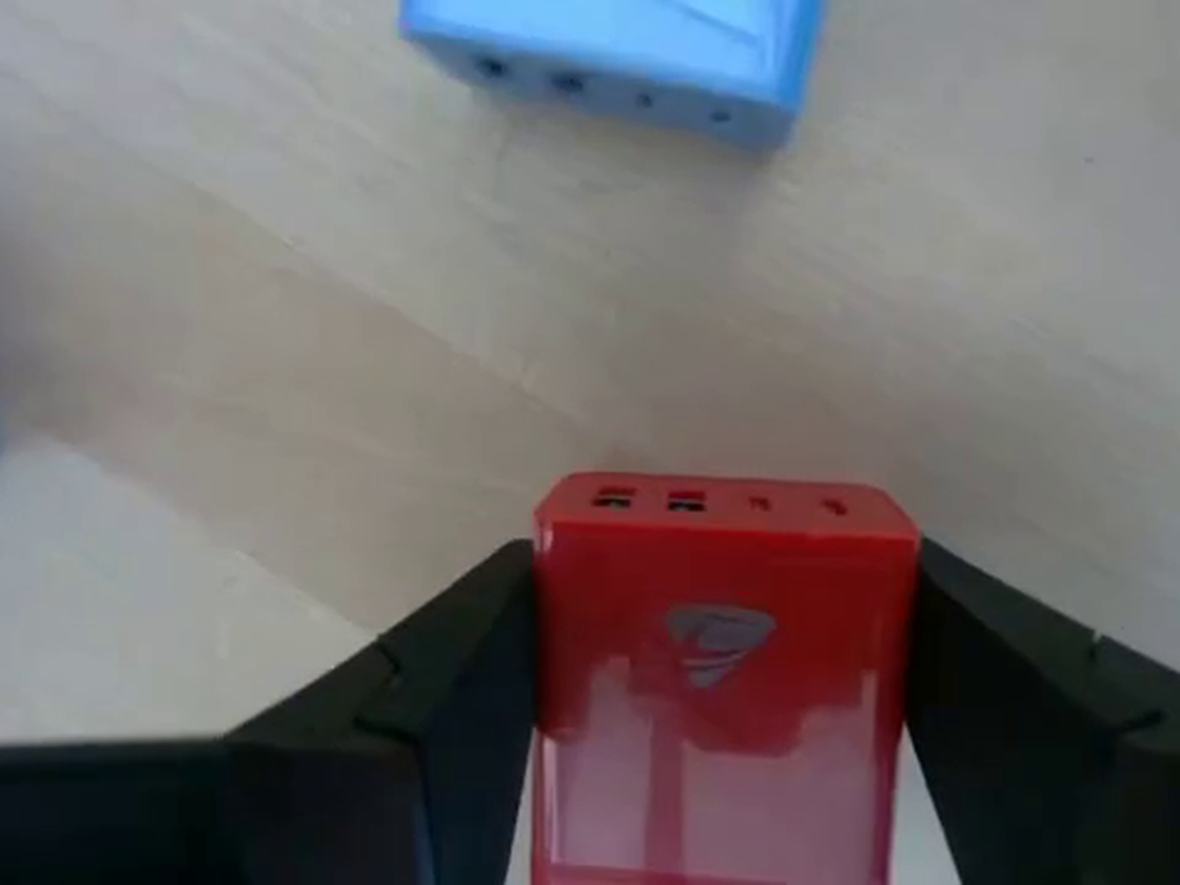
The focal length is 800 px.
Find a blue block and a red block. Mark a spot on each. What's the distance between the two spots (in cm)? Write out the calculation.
Blue block: pixel (674, 62), depth ≈ 8.3 cm
Red block: pixel (728, 586), depth ≈ 9.0 cm
Gap across the image ≈ 5.6 cm
Depth gap = 9.0 - 8.3 = 0.7 cm
Straight-line distance = √(gap across the image² + depth gap²) = √(5.6² + 0.7²) = 5.6 cm
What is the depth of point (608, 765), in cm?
9.4
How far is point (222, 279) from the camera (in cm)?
11.8
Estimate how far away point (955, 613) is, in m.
0.08
